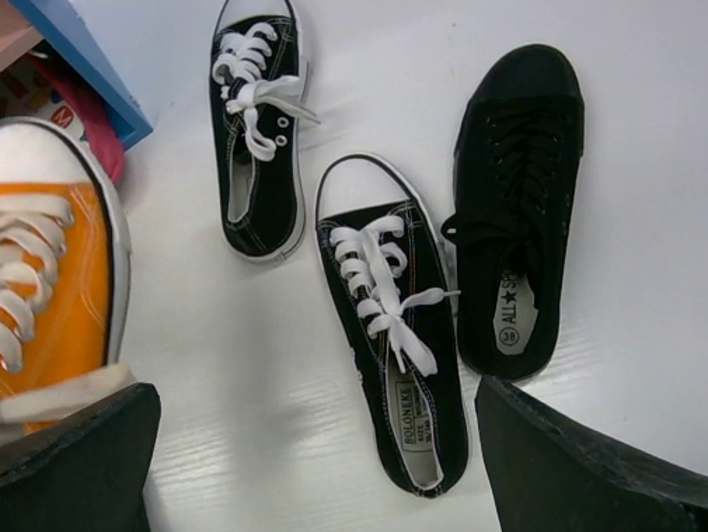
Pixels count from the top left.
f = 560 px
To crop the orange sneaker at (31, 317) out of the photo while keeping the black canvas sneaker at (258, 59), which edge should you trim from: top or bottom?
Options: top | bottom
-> bottom
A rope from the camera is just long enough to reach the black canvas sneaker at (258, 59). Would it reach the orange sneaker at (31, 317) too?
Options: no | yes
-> yes
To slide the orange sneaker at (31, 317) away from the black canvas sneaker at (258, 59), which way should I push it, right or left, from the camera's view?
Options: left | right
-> left
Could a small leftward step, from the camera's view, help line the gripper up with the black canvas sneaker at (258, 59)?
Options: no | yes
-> yes
